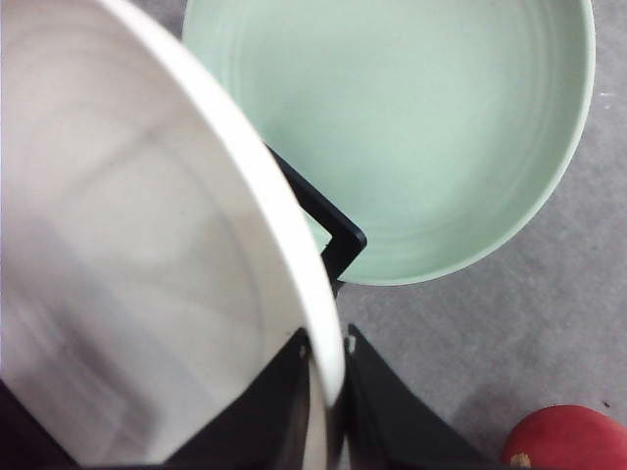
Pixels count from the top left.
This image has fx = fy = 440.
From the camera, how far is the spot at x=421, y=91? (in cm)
22.3 cm
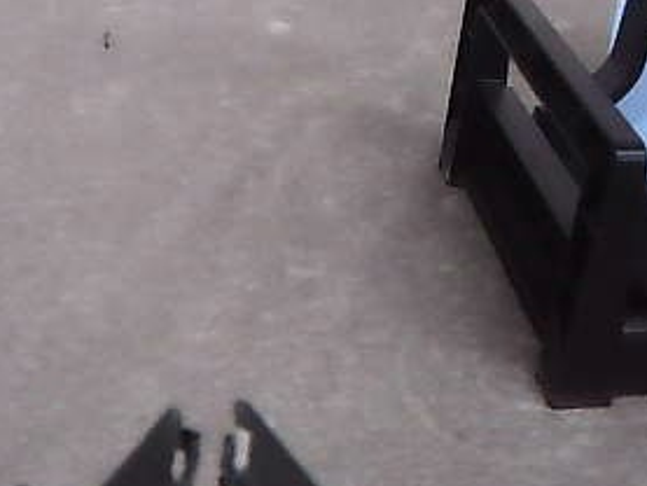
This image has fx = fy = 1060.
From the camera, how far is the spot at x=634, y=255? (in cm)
26.9 cm
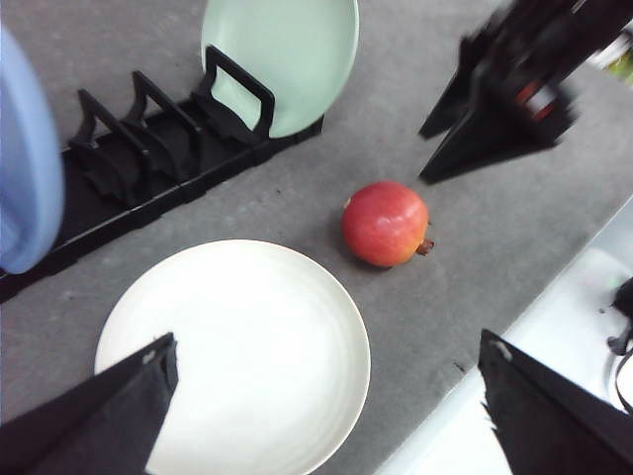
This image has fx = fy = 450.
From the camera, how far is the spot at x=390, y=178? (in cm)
52.6 cm
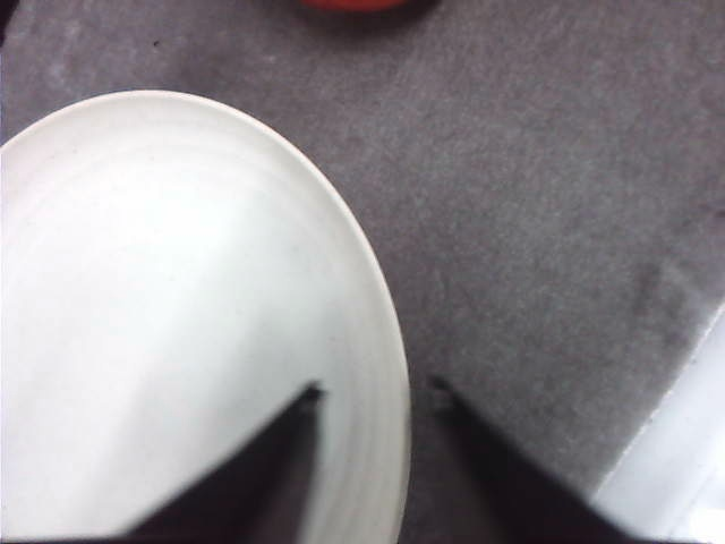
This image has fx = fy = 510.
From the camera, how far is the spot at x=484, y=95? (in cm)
15.9 cm
